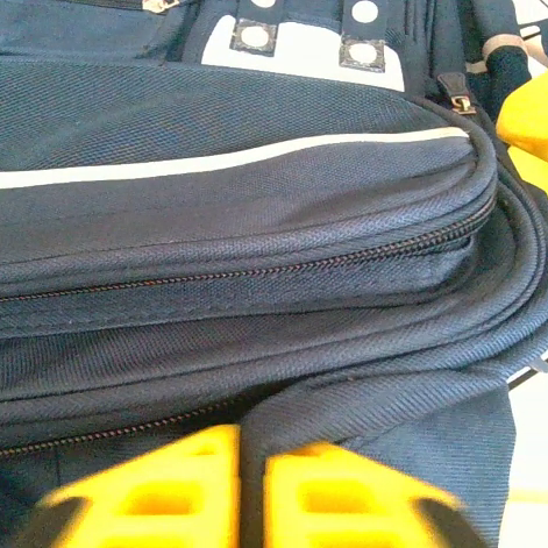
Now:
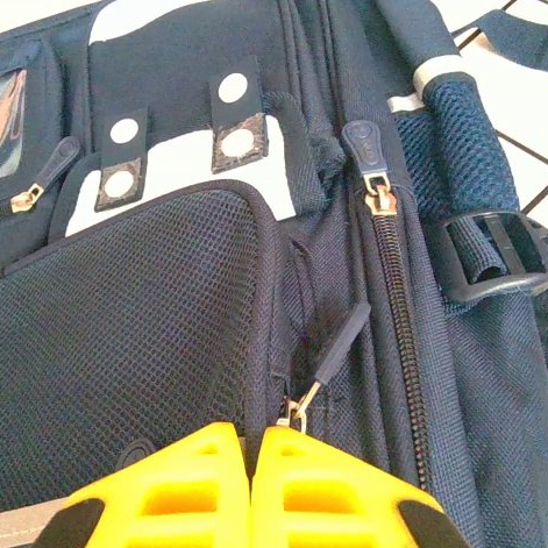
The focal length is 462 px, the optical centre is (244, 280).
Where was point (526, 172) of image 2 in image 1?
hidden
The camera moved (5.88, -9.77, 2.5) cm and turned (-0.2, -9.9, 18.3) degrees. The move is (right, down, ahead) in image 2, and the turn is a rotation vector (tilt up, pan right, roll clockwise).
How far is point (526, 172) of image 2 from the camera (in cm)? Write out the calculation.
Same point in image 1: hidden, so can't triangulate
Depth by eye ~ 25.1 cm
